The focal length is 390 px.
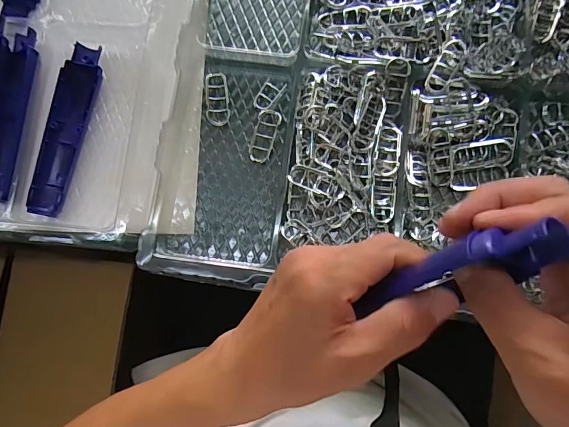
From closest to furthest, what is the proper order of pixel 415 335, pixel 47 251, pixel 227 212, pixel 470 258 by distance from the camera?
pixel 470 258 < pixel 415 335 < pixel 227 212 < pixel 47 251

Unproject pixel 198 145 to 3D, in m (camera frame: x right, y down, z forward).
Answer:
(-0.084, -0.066, 0.381)

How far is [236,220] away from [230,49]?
0.174m

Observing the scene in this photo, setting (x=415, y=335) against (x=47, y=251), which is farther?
(x=47, y=251)

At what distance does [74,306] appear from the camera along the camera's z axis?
0.565 meters

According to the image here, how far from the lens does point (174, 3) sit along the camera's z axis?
38.5 cm

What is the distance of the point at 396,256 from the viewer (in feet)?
0.689

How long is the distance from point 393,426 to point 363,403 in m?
0.044

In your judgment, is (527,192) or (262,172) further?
(262,172)

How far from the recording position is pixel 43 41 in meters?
0.389

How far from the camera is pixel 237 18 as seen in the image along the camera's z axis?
15.81 inches

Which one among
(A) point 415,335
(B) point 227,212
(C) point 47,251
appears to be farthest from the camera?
(C) point 47,251

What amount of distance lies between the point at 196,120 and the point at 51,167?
144mm

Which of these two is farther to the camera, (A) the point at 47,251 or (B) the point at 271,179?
(A) the point at 47,251

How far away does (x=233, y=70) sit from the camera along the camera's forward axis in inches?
15.36

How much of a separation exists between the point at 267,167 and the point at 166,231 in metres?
0.111

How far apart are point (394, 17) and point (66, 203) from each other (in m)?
0.360

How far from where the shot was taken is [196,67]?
39.0 centimetres

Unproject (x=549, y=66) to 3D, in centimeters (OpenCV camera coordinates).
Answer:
(25.3, -14.0, 37.4)

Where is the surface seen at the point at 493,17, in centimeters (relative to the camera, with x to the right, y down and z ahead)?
(20.0, -18.7, 37.5)

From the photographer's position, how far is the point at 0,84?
1.237ft

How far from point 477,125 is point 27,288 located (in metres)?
0.565

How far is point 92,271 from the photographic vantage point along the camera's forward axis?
22.76 inches
